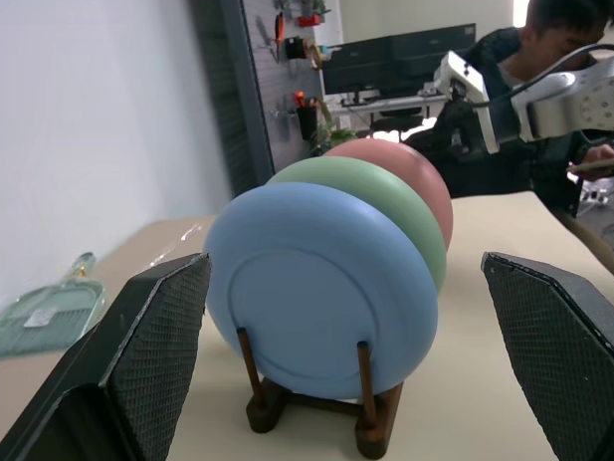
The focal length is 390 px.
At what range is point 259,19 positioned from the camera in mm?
1113

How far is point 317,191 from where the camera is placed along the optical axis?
0.248 metres

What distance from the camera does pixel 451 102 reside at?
43.5cm

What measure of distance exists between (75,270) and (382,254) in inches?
21.34

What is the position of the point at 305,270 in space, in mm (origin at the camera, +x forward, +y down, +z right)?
(258, 26, -2)

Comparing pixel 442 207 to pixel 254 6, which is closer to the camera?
pixel 442 207

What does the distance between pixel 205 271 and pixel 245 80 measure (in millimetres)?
1074

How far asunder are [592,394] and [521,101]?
1.340 ft

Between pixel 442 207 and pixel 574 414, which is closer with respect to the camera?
pixel 574 414

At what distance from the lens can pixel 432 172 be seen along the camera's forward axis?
0.382 m

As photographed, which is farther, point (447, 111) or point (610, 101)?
point (447, 111)

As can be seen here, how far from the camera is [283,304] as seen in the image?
0.277 metres

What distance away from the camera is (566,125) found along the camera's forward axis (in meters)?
0.386

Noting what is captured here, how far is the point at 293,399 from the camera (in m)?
0.337

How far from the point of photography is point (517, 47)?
38.32 inches

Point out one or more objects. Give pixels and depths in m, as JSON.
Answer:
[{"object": "blue plate", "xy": [321, 290], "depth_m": 0.260}]

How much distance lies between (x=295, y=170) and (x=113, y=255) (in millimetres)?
547

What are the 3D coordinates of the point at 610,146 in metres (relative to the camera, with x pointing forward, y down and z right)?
(0.927, -0.202, 0.729)
